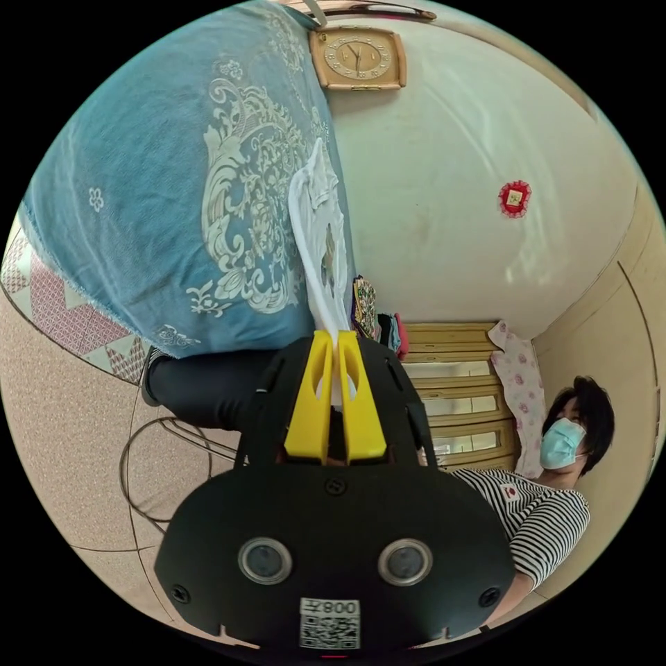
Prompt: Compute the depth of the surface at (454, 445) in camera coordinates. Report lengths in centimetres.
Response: Approx. 178.4 cm.

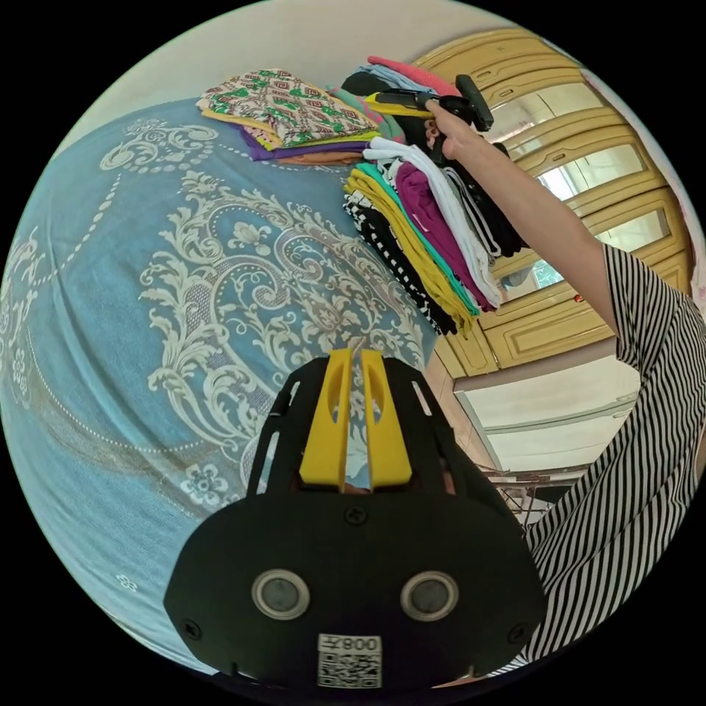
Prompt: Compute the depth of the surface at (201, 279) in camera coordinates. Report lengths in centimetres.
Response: Approx. 22.8 cm.

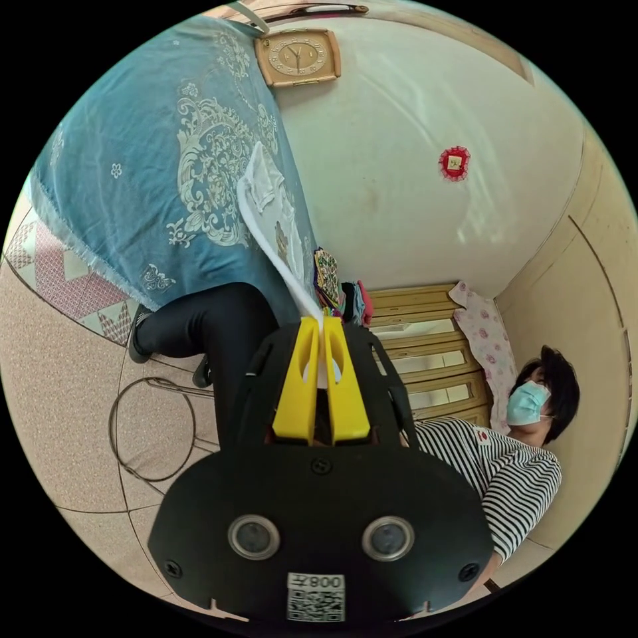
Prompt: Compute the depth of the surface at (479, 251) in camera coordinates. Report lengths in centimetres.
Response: Approx. 178.1 cm.

